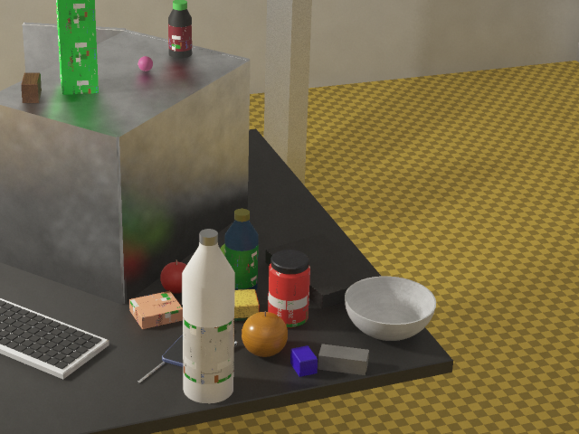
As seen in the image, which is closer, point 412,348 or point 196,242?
point 412,348

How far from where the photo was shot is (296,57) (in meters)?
4.406

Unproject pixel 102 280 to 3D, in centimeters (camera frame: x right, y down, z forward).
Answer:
(-36.1, 12.3, 251.0)

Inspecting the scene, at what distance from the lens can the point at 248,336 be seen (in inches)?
91.87

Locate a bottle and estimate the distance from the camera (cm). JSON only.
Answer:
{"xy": [242, 250], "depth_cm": 250.6}

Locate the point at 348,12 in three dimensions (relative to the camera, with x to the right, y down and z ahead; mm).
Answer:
(254, -880, 5573)

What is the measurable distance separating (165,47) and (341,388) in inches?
34.37

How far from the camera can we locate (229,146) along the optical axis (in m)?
2.719

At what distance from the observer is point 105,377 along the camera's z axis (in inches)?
90.38

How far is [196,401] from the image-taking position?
7.350 feet

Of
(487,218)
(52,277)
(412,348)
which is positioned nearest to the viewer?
(412,348)

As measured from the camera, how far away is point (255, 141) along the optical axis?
3.192 meters

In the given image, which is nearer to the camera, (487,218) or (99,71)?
(99,71)

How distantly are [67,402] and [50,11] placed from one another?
317.6cm

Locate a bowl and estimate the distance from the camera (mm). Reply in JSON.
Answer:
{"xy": [389, 306], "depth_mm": 2505}

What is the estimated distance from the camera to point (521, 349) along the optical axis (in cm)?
391.3

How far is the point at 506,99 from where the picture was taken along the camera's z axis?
563.0 centimetres

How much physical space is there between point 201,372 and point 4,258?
625 mm

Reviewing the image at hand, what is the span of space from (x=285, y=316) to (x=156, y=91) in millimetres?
510
